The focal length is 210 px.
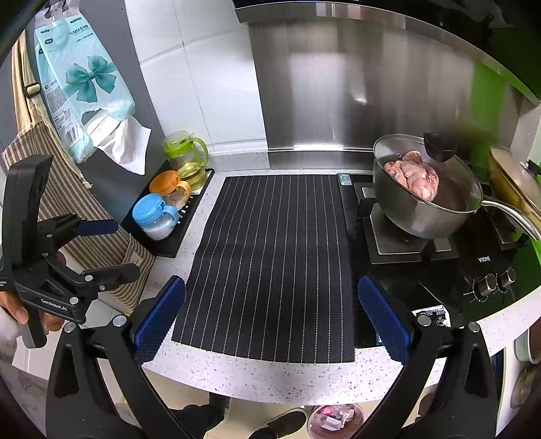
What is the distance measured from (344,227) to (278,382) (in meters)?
0.32

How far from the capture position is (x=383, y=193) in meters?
0.31

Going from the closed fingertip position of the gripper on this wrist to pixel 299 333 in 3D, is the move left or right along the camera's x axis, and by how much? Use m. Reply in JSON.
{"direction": "right", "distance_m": 0.045}

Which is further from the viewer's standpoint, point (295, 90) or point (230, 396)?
point (295, 90)

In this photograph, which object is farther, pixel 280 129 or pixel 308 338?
pixel 280 129

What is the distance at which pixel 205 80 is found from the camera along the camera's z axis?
0.41 m

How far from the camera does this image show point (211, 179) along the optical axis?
589 mm

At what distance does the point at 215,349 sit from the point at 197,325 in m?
0.06

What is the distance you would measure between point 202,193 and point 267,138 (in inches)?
9.04

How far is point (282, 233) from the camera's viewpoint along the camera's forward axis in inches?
16.91

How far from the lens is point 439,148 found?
23.2cm

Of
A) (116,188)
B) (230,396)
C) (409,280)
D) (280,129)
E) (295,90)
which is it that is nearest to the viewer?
(230,396)

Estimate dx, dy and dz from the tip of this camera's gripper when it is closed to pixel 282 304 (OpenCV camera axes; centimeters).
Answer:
(1.9, 10.5, 20.2)

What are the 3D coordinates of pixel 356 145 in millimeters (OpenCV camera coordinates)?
(223, -195, 488)

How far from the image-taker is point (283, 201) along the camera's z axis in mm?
492

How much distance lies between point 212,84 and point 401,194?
0.46 meters

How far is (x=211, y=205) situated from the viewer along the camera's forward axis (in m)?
0.52

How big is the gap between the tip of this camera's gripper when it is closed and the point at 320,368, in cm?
23.5

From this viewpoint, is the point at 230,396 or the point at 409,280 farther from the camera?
the point at 409,280

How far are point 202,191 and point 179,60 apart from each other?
0.36 metres

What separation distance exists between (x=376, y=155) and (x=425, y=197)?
110 millimetres

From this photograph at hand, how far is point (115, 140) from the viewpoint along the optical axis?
0.26m

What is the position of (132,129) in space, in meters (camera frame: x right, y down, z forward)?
(-0.256, -0.166, 0.297)

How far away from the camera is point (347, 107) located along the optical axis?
0.42m

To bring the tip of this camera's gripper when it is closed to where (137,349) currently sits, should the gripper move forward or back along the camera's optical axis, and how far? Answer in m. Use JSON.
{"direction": "back", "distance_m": 0.074}

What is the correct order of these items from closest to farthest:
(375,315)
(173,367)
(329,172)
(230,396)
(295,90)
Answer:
(375,315) < (230,396) < (173,367) < (295,90) < (329,172)

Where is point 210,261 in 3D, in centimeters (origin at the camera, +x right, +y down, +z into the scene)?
(-12.2, 8.4, 40.4)
